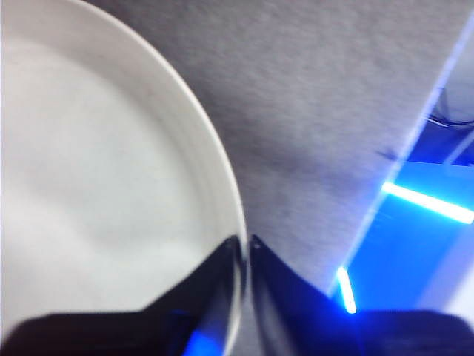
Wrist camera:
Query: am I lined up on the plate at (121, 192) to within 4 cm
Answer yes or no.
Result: No
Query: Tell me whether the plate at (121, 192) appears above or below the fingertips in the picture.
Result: Above
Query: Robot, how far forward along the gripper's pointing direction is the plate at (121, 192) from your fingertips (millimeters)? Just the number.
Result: 30
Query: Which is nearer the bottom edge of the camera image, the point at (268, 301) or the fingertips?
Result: The point at (268, 301)
